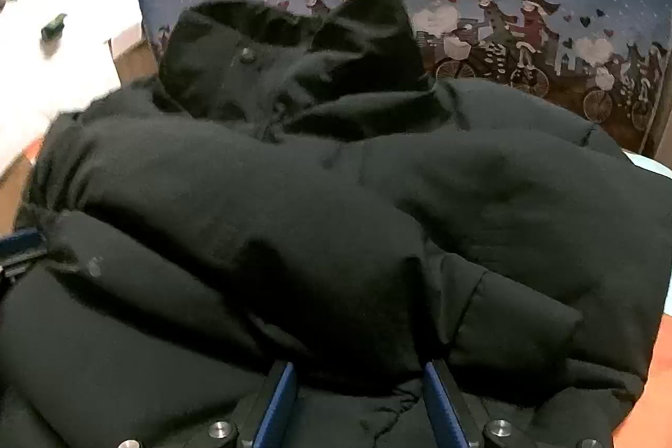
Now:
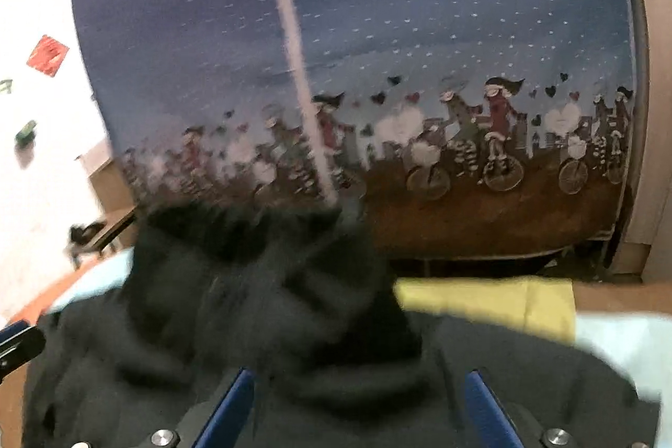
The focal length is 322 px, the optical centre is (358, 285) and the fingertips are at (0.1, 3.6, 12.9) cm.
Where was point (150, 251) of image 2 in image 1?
[192, 27]
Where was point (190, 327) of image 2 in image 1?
[216, 82]
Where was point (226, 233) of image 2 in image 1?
[265, 27]
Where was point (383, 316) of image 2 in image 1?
[403, 68]
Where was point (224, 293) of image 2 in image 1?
[254, 57]
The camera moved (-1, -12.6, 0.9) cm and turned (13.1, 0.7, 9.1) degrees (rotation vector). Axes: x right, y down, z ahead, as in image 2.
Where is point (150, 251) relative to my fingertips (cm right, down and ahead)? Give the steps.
Match in image 1: (192, 27)
Lens distortion: too large to triangulate
Depth: about 22.0 cm
Right of the camera: about -16.9 cm
Down from the camera: about -2.8 cm
From the fingertips = (right, down, depth) - fingertips = (-16.9, -2.8, 22.0) - (0.1, 3.6, 12.9) = (-17.0, -6.4, 9.1) cm
Between the fingers? no
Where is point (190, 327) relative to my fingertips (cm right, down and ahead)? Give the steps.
Match in image 1: (216, 82)
Lens distortion: too large to triangulate
Depth: about 22.1 cm
Right of the camera: about -12.9 cm
Down from the camera: about 3.2 cm
From the fingertips = (right, down, depth) - fingertips = (-12.9, 3.2, 22.1) - (0.1, 3.6, 12.9) = (-13.0, -0.4, 9.2) cm
Between the fingers? no
